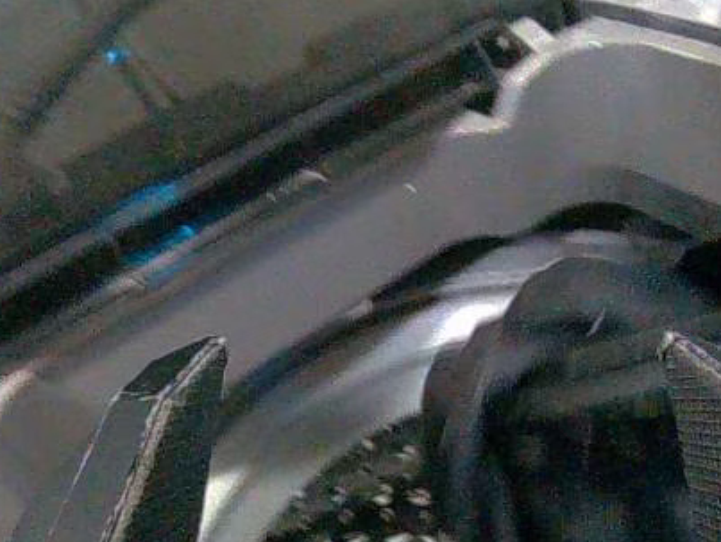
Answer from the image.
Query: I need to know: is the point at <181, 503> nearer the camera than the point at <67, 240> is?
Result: yes
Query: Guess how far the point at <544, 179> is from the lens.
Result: about 38.0 cm
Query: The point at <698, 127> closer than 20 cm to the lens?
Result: no
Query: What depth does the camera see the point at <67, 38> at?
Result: about 27.6 cm
